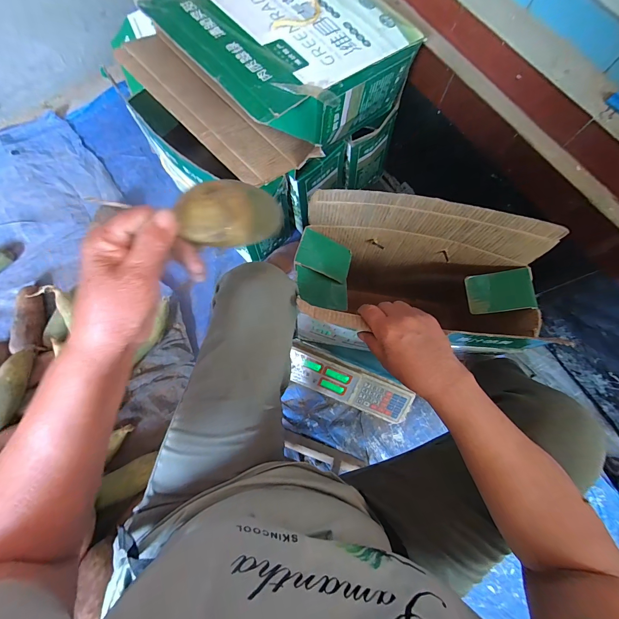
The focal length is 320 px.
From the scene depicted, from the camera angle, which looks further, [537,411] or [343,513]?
[537,411]

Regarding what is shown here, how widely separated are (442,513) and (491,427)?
5.75 inches

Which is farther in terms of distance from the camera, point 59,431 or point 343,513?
point 343,513

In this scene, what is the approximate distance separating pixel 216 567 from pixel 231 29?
1.895 feet

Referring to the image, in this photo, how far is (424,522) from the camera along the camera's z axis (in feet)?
1.282

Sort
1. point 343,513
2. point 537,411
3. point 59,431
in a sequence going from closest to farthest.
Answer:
point 59,431 → point 343,513 → point 537,411

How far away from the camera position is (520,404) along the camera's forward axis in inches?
15.51

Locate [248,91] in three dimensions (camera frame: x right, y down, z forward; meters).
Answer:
(-0.074, -0.267, 0.389)

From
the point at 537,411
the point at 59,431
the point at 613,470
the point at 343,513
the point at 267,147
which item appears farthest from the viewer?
the point at 613,470

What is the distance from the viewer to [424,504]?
40.0cm

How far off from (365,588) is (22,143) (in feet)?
4.161

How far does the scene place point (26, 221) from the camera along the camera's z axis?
2.756ft

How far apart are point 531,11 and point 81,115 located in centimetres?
109.0

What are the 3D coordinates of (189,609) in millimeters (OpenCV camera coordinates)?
(-70, 176, 186)

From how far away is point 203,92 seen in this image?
0.506 metres

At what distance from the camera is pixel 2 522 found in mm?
221

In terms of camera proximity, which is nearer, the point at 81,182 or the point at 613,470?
the point at 613,470

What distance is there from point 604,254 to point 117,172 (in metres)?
1.151

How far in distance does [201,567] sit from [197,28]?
0.566 m

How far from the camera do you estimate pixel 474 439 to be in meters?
0.323

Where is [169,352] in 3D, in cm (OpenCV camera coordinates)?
(-35.0, 10.8, 79.1)

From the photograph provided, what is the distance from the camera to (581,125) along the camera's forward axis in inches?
17.47

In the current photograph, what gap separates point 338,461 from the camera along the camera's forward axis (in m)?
0.720
